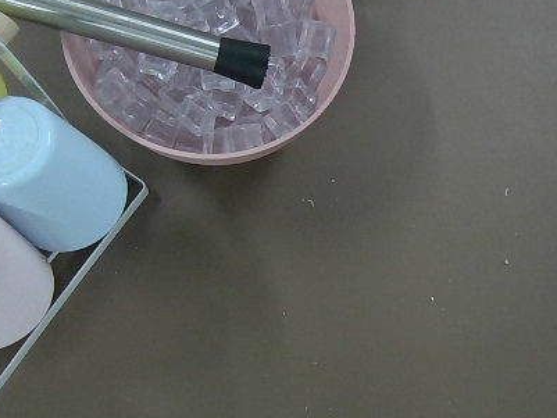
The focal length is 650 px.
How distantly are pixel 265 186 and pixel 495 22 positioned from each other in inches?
10.06

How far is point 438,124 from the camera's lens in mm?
543

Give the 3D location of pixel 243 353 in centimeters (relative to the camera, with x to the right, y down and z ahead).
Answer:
(-2.6, 10.9, 49.0)

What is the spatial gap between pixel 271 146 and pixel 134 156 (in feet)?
0.474

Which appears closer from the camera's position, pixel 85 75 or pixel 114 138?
pixel 85 75

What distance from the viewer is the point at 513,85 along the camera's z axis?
0.554 m

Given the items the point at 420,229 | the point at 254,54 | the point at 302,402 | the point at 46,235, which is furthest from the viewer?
the point at 420,229

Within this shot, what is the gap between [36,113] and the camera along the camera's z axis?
0.362 metres

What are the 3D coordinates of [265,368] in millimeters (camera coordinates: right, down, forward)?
(-9, 121, 487)

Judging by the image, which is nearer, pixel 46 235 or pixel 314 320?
pixel 46 235

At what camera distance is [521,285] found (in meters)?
0.509

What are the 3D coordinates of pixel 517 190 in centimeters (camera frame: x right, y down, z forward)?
(20.1, -1.5, 53.0)

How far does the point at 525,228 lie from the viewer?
1.711 ft

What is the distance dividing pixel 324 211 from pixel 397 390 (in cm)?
15.2

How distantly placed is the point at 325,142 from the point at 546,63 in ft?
0.701

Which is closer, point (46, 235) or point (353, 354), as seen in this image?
point (46, 235)

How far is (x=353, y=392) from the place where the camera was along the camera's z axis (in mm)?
484

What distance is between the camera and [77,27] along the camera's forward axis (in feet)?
1.418

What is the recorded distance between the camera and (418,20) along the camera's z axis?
56.7 centimetres

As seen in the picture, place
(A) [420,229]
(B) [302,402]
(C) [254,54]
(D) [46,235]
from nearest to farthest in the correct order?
(D) [46,235] → (C) [254,54] → (B) [302,402] → (A) [420,229]

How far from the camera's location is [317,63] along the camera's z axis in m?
0.487

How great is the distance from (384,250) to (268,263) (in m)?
0.093

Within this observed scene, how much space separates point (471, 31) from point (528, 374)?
299 millimetres
